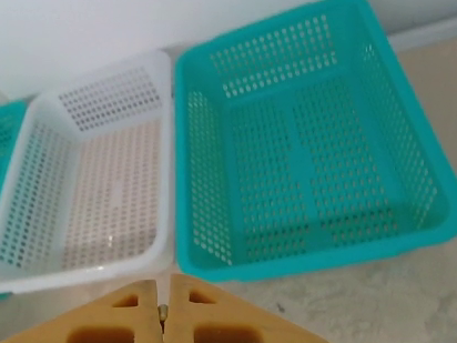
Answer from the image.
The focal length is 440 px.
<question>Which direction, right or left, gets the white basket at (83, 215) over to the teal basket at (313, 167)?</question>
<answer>Right</answer>
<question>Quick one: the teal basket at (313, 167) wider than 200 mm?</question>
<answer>Yep</answer>
